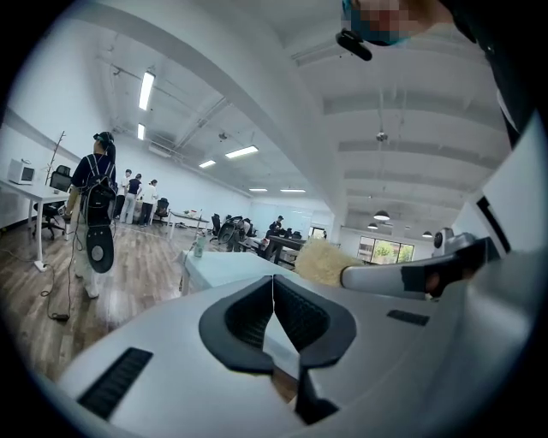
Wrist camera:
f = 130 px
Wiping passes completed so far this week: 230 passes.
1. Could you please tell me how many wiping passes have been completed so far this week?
230 passes
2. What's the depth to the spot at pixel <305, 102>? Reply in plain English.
Depth: 1.53m.
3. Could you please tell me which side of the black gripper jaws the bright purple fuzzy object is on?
It's beige, not purple; on the right.
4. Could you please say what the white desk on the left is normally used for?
It is normally used as a surface for working and holding equipment.
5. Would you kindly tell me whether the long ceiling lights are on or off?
The long ceiling lights are switched on.
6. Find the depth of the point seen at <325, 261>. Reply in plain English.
It's about 0.14m away.
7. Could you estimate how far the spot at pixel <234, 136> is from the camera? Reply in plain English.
3.46m or so.
